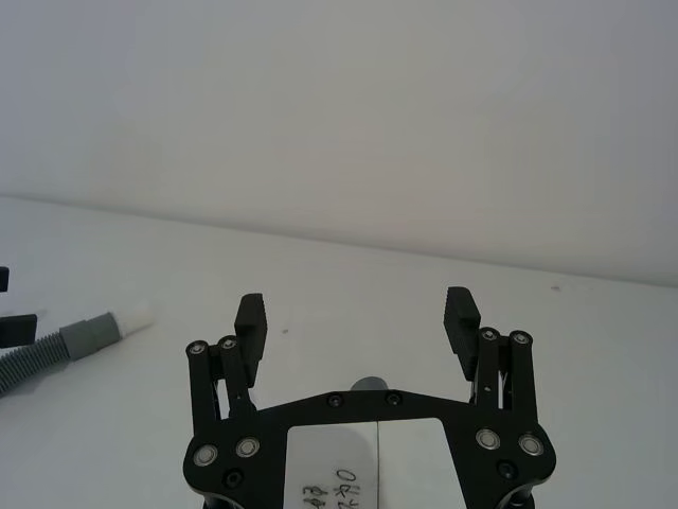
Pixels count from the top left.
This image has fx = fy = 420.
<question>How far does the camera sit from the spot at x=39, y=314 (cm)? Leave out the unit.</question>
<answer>35.2</answer>
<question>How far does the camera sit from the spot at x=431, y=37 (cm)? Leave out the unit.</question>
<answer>34.6</answer>
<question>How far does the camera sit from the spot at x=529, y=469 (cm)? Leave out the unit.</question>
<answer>10.1</answer>
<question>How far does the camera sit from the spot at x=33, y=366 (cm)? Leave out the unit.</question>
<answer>29.1</answer>
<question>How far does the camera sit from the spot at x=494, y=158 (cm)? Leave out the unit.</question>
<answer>38.4</answer>
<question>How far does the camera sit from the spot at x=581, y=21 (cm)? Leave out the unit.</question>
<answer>31.7</answer>
